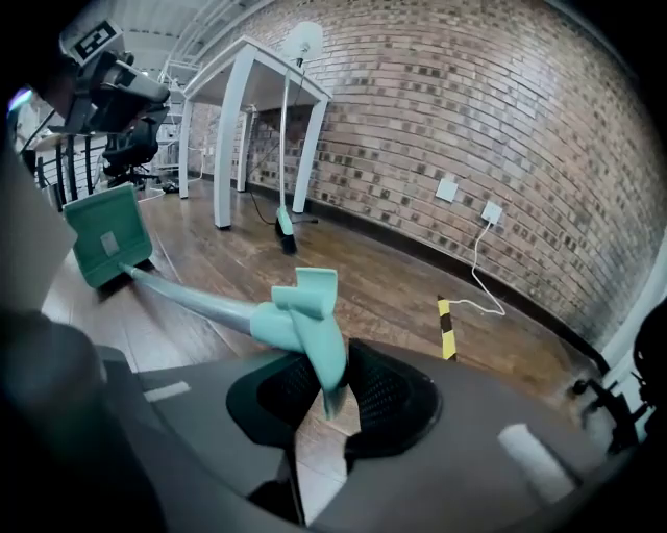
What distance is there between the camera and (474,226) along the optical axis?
2.005ft

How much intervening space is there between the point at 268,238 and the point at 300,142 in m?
0.748

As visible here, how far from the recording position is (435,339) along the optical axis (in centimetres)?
34.0

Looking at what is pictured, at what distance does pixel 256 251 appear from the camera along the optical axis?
49.4 cm

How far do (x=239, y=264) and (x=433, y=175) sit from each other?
0.888 meters

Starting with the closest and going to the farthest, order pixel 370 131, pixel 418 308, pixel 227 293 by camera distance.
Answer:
1. pixel 227 293
2. pixel 418 308
3. pixel 370 131

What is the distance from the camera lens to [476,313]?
0.473m

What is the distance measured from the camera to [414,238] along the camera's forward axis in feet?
2.547

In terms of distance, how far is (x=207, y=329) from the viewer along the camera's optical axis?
0.236 metres

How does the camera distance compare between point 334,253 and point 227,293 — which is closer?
point 227,293

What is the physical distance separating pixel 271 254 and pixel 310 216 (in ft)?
1.821

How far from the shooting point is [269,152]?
39.36 inches

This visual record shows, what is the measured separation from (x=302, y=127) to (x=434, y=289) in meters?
1.181

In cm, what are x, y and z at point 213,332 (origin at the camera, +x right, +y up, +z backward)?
(-23.1, -13.5, -23.6)

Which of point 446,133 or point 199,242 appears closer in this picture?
point 199,242

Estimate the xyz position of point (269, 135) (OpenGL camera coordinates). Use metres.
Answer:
(-0.501, 0.954, -0.947)

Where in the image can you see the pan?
[103,244]

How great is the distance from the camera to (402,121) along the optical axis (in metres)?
0.587
